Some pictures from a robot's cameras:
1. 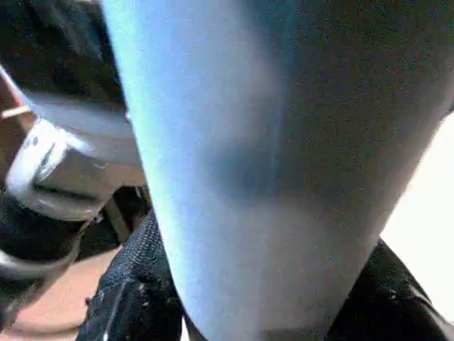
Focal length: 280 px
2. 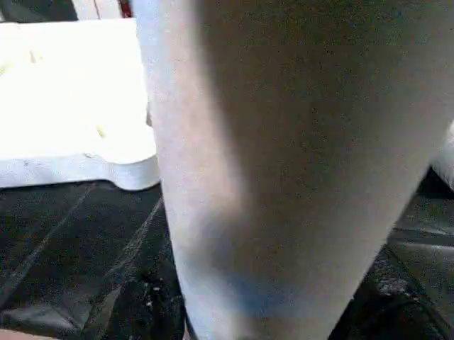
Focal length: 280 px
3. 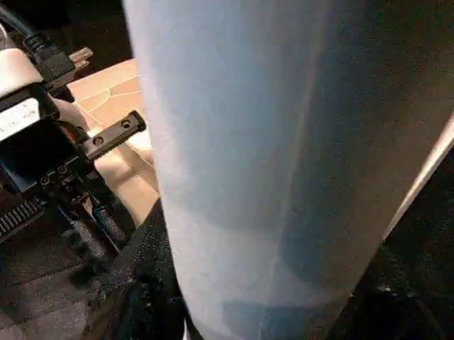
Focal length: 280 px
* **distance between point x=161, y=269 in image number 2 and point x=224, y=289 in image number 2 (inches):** 0.8
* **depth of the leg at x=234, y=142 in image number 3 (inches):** 1.7
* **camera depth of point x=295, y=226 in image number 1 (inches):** 2.0
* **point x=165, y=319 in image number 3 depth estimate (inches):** 2.9
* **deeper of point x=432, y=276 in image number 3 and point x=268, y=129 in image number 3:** point x=432, y=276 in image number 3
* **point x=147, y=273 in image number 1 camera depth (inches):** 2.9
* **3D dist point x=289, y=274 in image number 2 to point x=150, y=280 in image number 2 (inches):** 1.4
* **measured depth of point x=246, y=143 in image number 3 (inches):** 1.7
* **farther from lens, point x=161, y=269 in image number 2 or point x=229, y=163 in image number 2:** point x=161, y=269 in image number 2
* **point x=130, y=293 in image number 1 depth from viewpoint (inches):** 2.7
